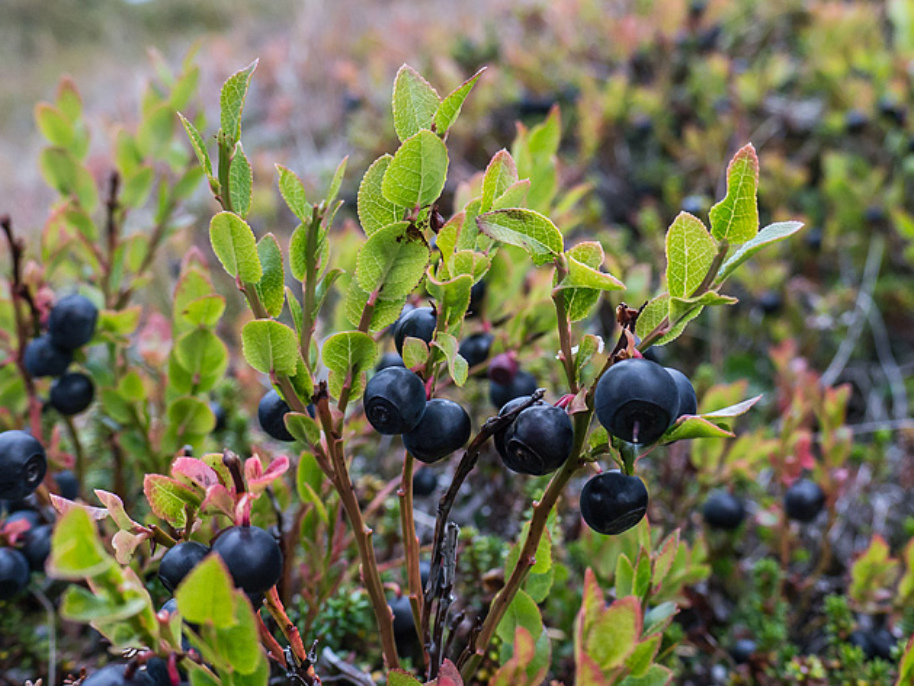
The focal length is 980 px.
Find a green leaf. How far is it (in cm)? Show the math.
Position in the image: (738, 199)
Edge pixels: (730, 241), (750, 143)
Apparent size = √((750 − 730)² + (241 − 143)²) = 100 px
Physical size ≈ 1.0 cm
Depth = focal length × physical size / apparent size = 980 × 1.0 / 100 = 9.8 cm
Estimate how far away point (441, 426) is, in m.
0.11
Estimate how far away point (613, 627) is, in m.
0.10
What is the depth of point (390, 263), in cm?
10.8
